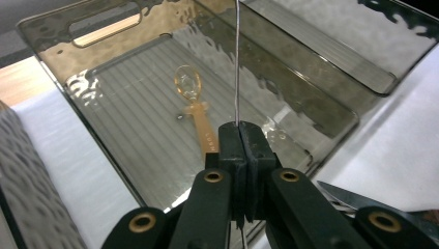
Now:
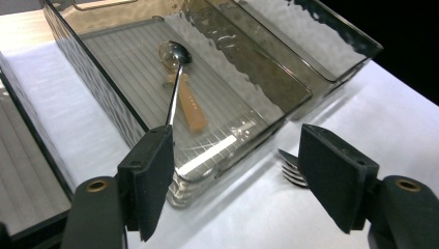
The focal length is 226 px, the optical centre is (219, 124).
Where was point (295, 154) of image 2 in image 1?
[340, 185]
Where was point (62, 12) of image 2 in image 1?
[62, 53]
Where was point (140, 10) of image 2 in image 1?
[145, 32]
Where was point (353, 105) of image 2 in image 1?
[412, 103]
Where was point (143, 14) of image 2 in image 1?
[149, 34]
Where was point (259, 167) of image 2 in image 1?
hidden
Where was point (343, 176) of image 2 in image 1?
on the gripper
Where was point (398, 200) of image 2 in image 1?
on the gripper
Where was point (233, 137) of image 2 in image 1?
hidden
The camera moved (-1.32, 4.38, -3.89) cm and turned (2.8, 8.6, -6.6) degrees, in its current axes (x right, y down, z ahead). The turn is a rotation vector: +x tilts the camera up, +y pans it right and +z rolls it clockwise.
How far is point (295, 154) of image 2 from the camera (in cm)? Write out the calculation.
Same point in image 1: (340, 185)
Lens distortion: small
With the camera's turn undone = (340, 185) rotated by (-2.8, -8.6, 6.6) degrees = (293, 204)
Shift in y = 204 - 154 = 50 px
Pixels from centre = 204 - 124 = 80 px
Depth = (focal length * move down - pixels from centre * move ahead) / shift = (226 * 4.38 - 80 * (-3.89)) / 50 = (989.88 - (-311.2)) / 50 = 1301.08 / 50 = 26.0 cm
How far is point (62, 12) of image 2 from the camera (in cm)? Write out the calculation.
Same point in image 1: (62, 53)
Lens distortion: small
With the camera's turn undone = (62, 53) rotated by (-2.8, -8.6, 6.6) degrees = (19, 36)
Shift in x = 19 - 62 = -43 px
Pixels from centre = 19 - 219 = -200 px
Depth = (focal length * move right - pixels from centre * move ahead) / shift = (226 * (-1.32) - (-200) * (-3.89)) / (-43) = (-298.32 - 778) / (-43) = -1076.32 / (-43) = 25.0 cm
